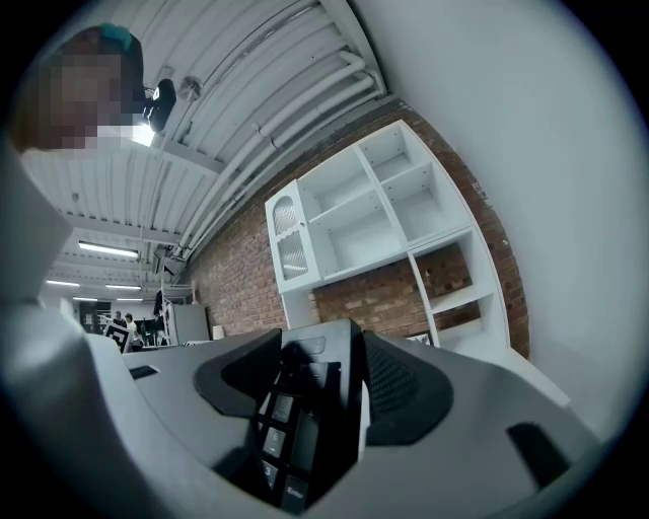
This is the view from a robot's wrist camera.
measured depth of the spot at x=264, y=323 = 138.0 centimeters.
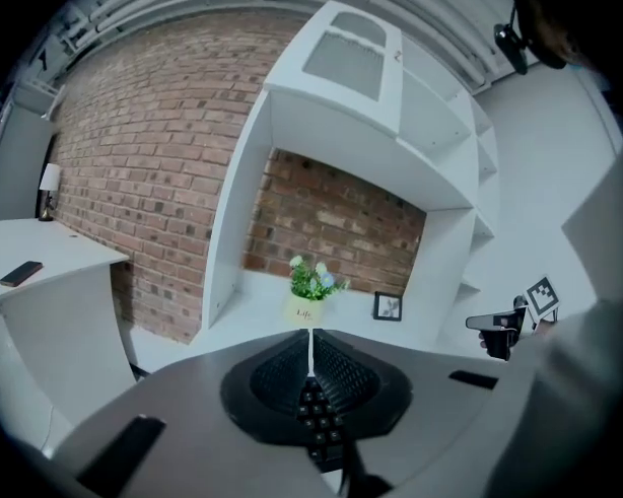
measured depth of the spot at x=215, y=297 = 28.3 centimeters.
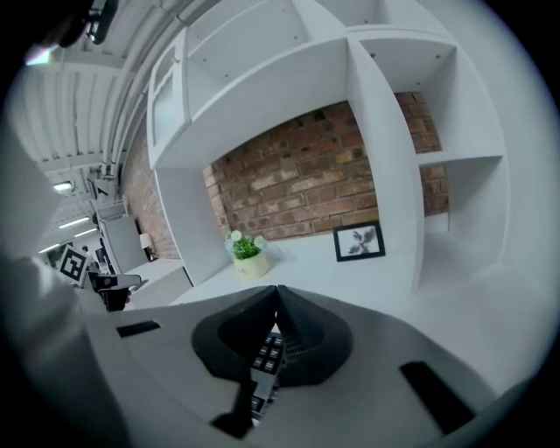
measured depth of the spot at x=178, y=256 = 108.5 centimeters.
